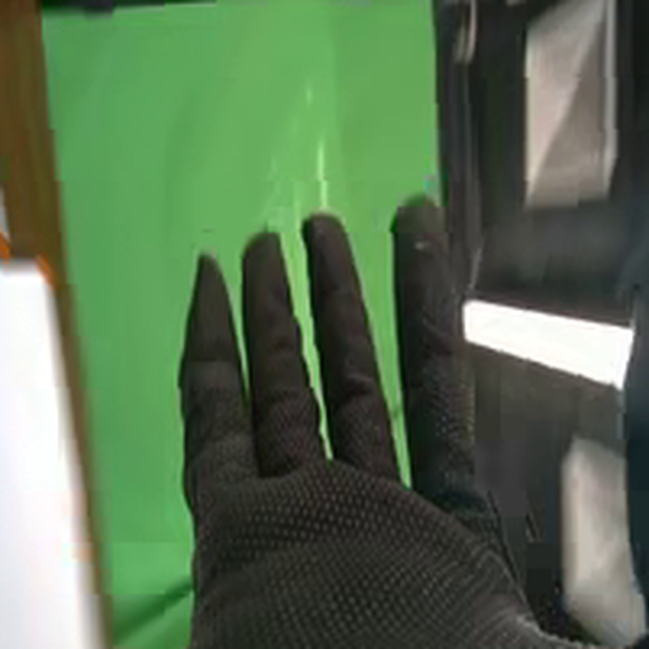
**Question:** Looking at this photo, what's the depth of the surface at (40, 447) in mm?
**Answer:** 340 millimeters

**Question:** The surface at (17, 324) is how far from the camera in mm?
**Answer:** 327 millimeters

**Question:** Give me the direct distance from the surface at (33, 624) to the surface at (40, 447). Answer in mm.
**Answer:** 89 millimeters

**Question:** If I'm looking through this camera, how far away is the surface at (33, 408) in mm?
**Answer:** 337 millimeters

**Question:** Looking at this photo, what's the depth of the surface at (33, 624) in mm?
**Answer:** 303 millimeters

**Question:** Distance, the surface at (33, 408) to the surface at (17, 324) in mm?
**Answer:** 46 millimeters

